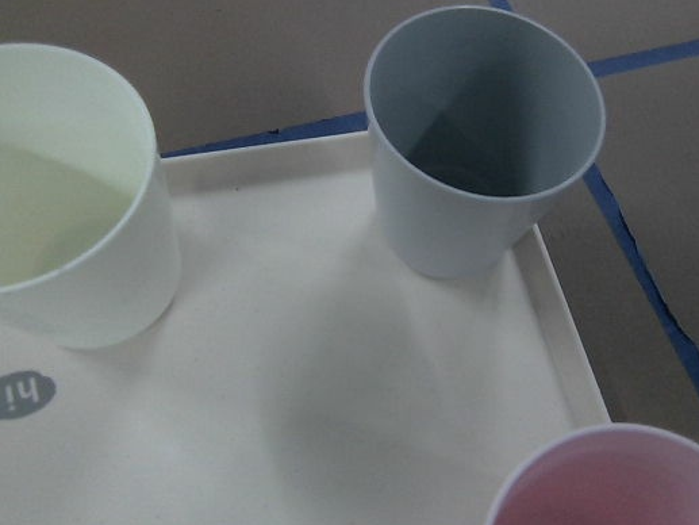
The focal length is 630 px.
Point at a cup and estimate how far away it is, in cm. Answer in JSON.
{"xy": [484, 108], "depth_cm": 24.6}
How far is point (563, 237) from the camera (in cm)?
27.8
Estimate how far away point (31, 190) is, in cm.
22.0
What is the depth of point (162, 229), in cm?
19.1
